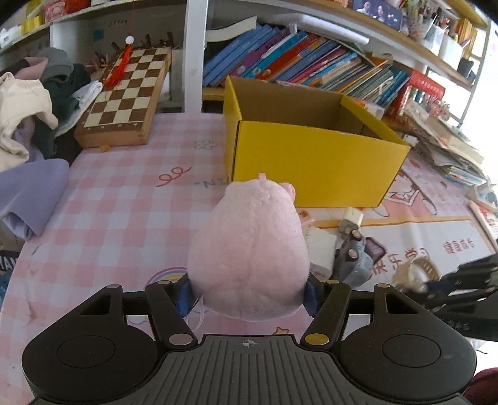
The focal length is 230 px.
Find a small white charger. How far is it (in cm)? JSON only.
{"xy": [351, 218], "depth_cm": 27.3}
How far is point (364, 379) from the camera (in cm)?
4.1
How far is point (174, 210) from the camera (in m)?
0.279
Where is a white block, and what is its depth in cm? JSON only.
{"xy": [321, 248], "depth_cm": 23.2}
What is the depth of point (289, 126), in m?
0.219
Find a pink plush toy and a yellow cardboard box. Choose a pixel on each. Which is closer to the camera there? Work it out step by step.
Pink plush toy: pixel (249, 252), depth ≈ 11.0 cm
Yellow cardboard box: pixel (311, 162), depth ≈ 25.6 cm
Depths: 11.0 < 25.6
Closer: pink plush toy
